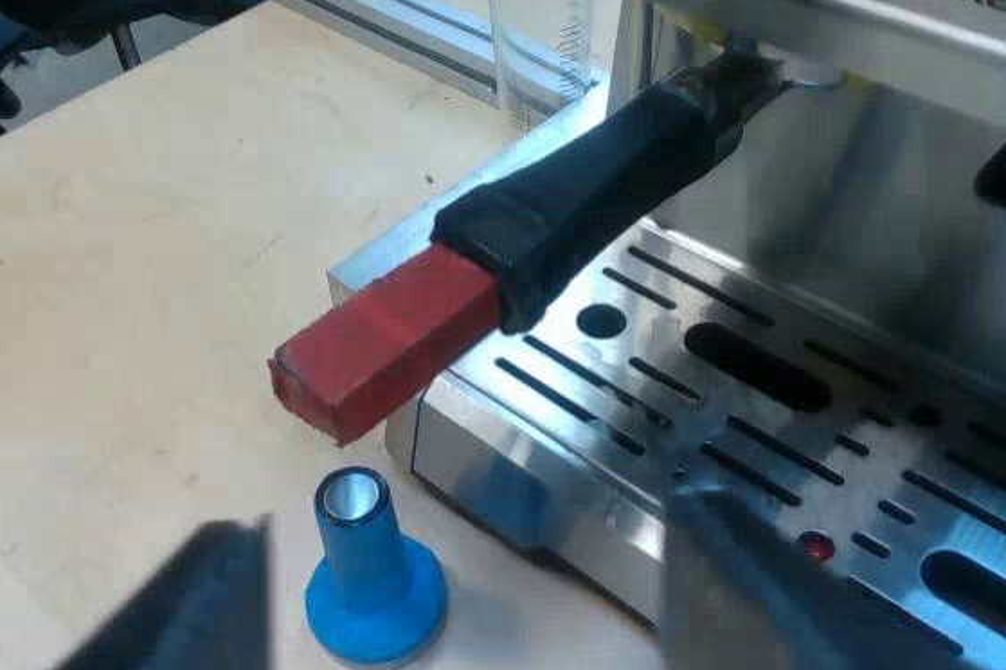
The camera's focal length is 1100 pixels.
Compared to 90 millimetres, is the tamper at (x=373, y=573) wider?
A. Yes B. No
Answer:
B
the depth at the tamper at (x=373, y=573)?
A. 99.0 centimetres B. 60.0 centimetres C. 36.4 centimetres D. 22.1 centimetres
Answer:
C
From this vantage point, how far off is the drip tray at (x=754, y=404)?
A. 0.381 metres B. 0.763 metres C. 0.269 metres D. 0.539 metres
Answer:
A
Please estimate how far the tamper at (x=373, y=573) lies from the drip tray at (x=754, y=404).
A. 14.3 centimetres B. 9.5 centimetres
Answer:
A
